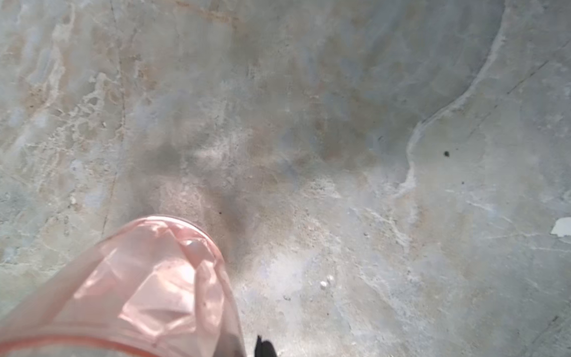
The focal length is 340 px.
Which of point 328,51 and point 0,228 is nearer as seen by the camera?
point 328,51

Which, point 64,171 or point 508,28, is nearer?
point 508,28

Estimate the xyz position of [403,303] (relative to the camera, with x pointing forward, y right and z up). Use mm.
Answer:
(146, 46, -47)

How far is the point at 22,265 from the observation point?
0.161 meters

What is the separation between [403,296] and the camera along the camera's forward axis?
0.478 feet

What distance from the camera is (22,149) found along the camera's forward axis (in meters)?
0.150

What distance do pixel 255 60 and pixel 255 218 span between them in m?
0.062

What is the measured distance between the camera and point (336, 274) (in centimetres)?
14.7

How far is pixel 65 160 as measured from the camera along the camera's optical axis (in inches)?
5.86

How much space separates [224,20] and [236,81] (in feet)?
0.077

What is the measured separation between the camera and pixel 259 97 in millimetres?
137

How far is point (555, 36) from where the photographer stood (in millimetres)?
125

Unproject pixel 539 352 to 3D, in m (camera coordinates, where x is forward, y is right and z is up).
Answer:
(0.145, 0.095, -0.062)

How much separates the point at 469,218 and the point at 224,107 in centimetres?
10.3

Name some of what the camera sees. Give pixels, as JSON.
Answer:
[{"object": "pink glass", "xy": [145, 302]}]

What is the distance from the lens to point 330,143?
0.138m

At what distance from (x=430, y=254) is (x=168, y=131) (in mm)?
117
